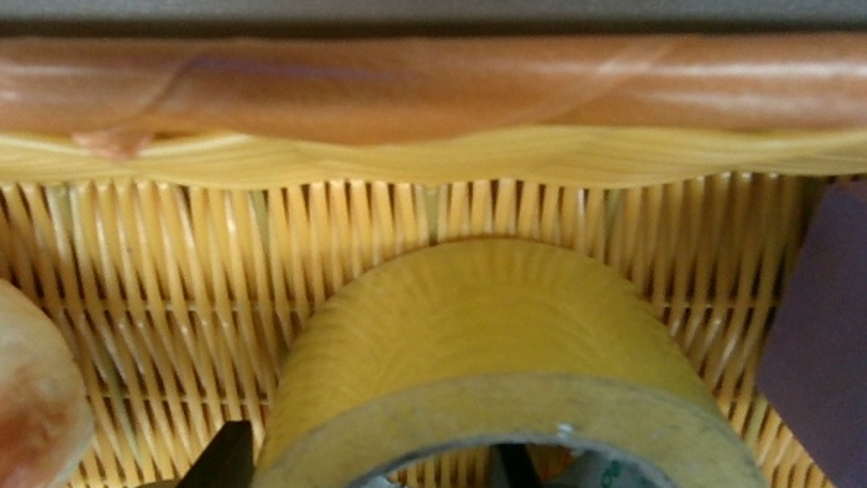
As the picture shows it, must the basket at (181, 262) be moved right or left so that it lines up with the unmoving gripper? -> right
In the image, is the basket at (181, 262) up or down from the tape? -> up
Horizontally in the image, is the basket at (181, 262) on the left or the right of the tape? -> left
